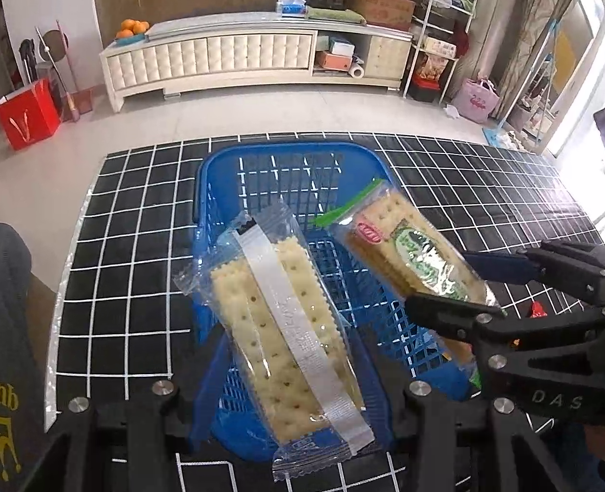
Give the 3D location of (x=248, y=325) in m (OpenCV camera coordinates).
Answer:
(-0.022, 0.032, 0.117)

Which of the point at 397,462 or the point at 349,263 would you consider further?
the point at 349,263

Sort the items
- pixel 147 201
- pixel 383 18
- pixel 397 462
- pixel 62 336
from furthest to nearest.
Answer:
1. pixel 383 18
2. pixel 147 201
3. pixel 62 336
4. pixel 397 462

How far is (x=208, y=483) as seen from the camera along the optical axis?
0.202 meters

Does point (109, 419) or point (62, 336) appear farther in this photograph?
point (62, 336)

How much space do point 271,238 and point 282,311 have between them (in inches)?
1.43

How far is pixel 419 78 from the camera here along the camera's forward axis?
1.549 m

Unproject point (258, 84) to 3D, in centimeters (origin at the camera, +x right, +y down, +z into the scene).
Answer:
(-24.9, -94.3, 152.9)

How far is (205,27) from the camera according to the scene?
3.660 ft

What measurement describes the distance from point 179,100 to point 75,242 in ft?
4.492

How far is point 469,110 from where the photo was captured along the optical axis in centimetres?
160.7

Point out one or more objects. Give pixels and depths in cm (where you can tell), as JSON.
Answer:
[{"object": "red bag", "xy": [27, 120]}, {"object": "table", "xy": [130, 229], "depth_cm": 35.8}]

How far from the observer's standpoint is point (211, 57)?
1261 millimetres

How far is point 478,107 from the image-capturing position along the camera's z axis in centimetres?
156.2

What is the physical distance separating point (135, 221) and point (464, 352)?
0.406 meters

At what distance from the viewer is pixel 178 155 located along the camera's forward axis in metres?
0.453

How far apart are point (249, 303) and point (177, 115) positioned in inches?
59.02

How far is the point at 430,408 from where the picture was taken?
2.53 inches
